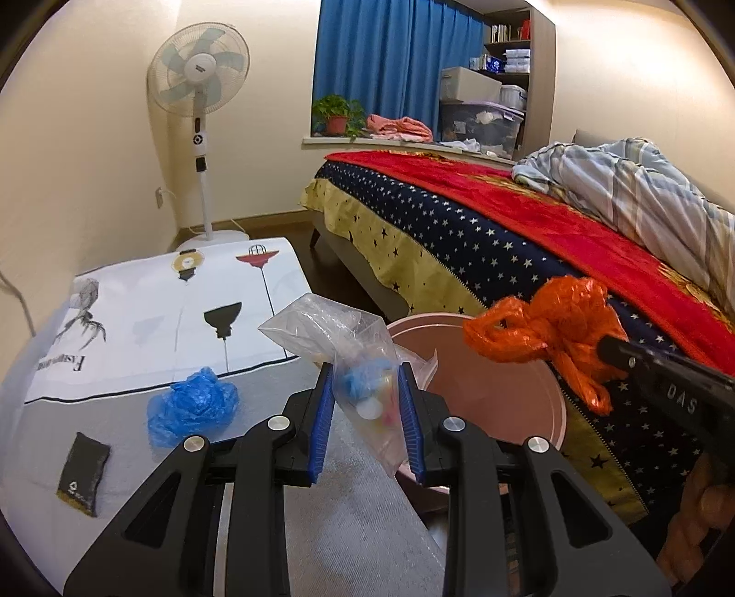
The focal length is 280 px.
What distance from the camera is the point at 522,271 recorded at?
12.68 inches

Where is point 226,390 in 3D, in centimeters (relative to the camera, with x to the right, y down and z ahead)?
(-13.0, 8.2, 22.7)

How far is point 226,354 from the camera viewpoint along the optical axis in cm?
28.5

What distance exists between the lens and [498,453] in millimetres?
66

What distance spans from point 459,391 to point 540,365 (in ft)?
0.487

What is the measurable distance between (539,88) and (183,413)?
298.0 cm

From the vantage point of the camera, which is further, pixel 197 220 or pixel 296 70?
pixel 197 220

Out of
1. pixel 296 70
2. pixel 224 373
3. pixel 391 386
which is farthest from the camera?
pixel 296 70

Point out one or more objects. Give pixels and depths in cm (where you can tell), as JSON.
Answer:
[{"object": "round pink plastic bin", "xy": [556, 408], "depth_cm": 25.6}, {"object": "small flat black foil sachet", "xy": [83, 472]}, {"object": "bench", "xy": [321, 482]}, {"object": "clear crumpled plastic bag", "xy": [348, 349]}]

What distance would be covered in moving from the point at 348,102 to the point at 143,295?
180.2cm

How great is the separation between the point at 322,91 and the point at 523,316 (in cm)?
223.3

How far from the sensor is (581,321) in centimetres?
15.4

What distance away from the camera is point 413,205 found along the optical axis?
0.516 metres

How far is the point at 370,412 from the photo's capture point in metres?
0.115

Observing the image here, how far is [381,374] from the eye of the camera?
0.116 m

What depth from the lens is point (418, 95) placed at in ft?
6.446

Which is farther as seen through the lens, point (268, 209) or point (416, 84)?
point (416, 84)

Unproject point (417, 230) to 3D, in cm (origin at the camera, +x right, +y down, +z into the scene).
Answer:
(9.3, -12.8, 50.7)
